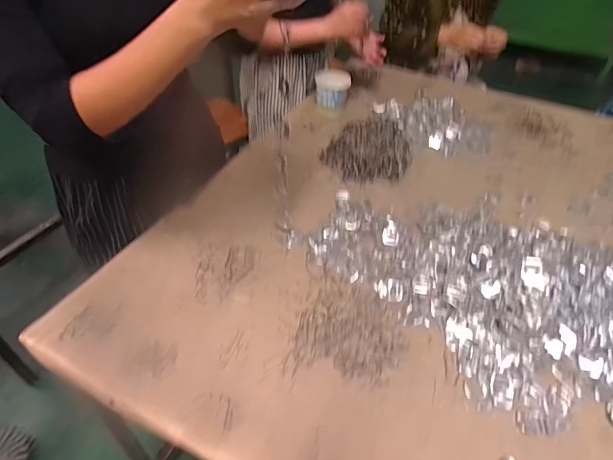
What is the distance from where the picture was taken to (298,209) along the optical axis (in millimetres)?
773

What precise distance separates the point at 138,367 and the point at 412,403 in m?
0.365

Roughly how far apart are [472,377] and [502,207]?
42.8 centimetres

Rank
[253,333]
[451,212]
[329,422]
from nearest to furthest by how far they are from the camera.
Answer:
[329,422]
[253,333]
[451,212]

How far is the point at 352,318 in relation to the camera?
1.998 ft

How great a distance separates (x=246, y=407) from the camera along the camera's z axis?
0.508m

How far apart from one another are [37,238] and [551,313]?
4.961 feet

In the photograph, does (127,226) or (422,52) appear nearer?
(127,226)

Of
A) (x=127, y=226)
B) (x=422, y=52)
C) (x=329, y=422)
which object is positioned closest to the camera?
(x=329, y=422)

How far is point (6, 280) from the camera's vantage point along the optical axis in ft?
4.356

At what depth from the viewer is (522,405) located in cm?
52.0

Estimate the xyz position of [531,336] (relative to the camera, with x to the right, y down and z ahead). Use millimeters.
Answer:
(329, 156, 586)

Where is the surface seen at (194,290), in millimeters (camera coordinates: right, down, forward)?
(-178, 96, 634)

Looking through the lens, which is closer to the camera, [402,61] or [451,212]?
[451,212]

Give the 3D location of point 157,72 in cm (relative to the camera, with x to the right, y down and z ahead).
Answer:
(-17.0, -18.0, 46.0)

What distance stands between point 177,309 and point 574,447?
0.552 metres

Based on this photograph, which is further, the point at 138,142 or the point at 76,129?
the point at 138,142

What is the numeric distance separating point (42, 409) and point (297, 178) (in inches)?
45.06

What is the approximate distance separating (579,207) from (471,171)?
22.8 cm

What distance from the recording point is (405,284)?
2.148 feet

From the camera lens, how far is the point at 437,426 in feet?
1.663

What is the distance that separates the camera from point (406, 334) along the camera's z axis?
59.3cm

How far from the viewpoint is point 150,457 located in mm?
1024
